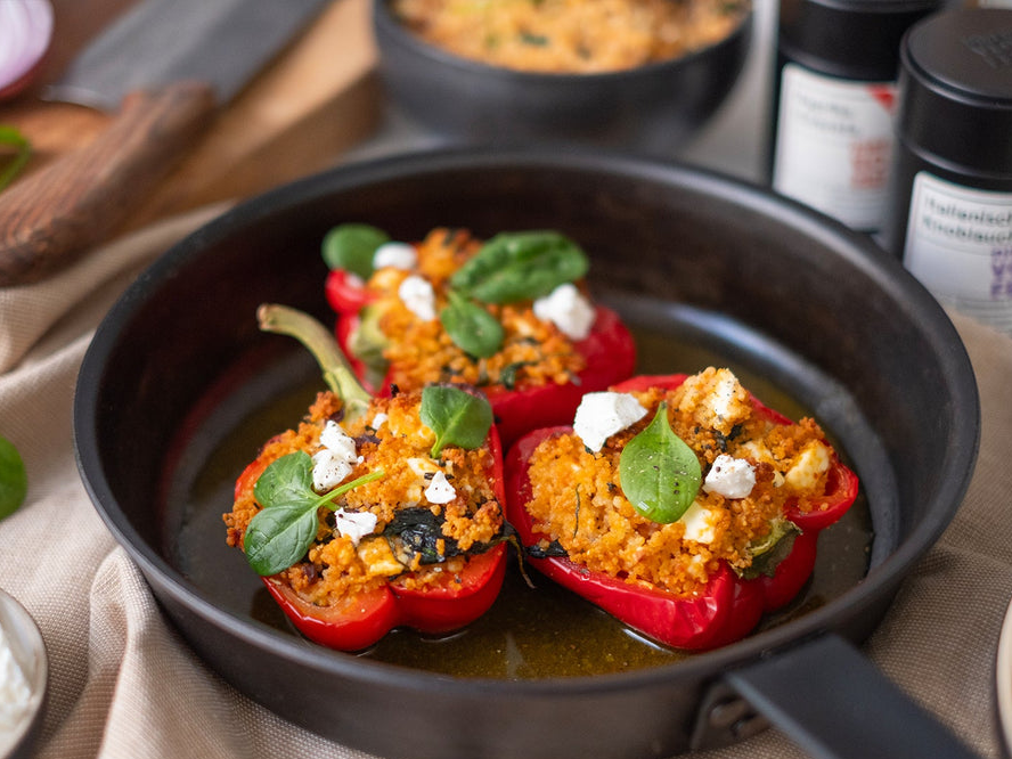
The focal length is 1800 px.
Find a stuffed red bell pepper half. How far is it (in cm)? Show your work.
Pixel: (678, 506)
Opposite edges: (509, 496), (843, 513)
Apparent size = sqrt((843 - 509)**2 + (513 - 496)**2) = 334 px
True size ~ 9.7 cm
Distance from the camera = focal length * true size / apparent size = 1800 * 9.7 / 334 = 52.3 cm
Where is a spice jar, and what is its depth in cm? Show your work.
Pixel: (995, 162)
Opposite edges: (993, 325), (997, 9)
Apparent size = sqrt((997 - 993)**2 + (325 - 9)**2) = 316 px
True size ~ 10.2 cm
Distance from the camera = focal length * true size / apparent size = 1800 * 10.2 / 316 = 58.1 cm
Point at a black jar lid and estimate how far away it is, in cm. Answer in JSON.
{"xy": [998, 91], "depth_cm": 55.7}
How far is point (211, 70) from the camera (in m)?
0.707
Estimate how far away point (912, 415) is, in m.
0.562
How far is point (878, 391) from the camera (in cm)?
58.4
